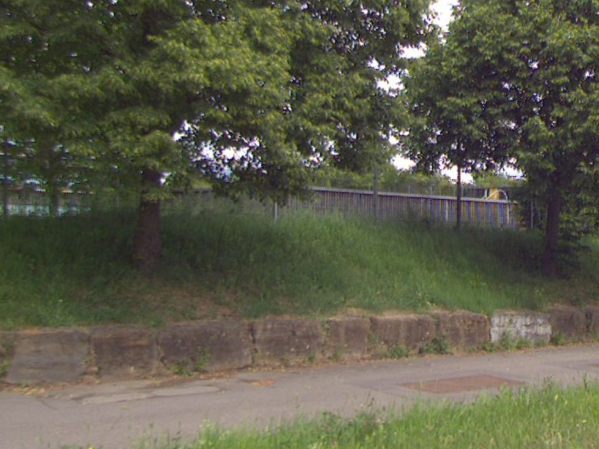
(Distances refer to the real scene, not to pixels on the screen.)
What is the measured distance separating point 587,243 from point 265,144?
997 cm

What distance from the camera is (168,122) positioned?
11.0 metres

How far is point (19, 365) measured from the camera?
1101 cm

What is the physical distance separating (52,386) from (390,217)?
9573mm

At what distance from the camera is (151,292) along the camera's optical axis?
42.6 feet

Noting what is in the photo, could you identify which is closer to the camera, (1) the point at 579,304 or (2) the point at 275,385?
(2) the point at 275,385

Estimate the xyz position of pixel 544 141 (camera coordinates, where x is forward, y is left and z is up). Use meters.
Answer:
(15.33, -4.56, 1.50)

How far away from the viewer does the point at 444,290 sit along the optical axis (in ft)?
50.4

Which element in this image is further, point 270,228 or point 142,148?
point 270,228

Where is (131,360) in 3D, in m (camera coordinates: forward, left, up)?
(11.63, 2.17, -1.74)

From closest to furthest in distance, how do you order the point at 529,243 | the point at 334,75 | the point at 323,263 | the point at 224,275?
the point at 334,75, the point at 224,275, the point at 323,263, the point at 529,243

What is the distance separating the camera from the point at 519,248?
1930cm

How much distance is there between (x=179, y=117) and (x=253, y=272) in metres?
4.18

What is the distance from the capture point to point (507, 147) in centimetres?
1633

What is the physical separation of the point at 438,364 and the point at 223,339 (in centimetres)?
321

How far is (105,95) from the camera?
35.7 feet

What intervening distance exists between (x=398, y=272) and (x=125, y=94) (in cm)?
654

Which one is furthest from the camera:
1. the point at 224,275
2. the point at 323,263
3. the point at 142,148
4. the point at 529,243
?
the point at 529,243

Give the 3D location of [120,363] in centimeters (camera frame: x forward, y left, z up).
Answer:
(1156, 229, -177)

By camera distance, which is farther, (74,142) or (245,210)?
(245,210)

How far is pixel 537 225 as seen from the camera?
2133 cm

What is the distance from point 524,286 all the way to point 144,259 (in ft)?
25.3

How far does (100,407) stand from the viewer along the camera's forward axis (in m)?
9.33
